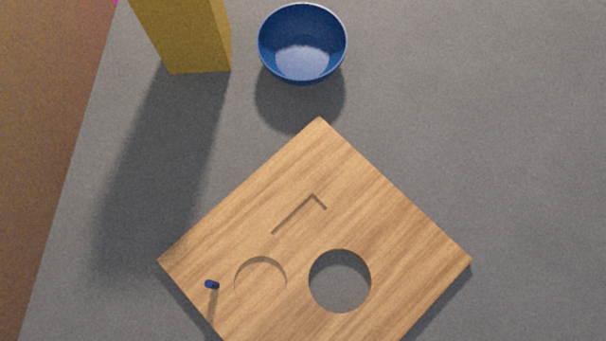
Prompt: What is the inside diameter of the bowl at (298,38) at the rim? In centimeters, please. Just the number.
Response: 8.1

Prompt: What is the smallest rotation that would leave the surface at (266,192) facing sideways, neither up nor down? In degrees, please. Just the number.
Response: 90

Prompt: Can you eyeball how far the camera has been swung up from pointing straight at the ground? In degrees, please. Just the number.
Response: 18

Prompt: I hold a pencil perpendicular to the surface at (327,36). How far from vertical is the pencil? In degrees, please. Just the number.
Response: 45

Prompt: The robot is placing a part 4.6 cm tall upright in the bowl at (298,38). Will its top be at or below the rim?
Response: Nope.

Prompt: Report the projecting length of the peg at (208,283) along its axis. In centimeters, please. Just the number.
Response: 2.9

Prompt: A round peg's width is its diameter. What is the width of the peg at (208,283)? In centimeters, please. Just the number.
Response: 0.6

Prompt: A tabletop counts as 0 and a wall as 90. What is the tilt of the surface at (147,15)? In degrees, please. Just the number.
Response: 90

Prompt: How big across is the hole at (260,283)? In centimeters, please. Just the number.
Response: 4.4

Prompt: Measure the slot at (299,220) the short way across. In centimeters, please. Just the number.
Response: 1.9

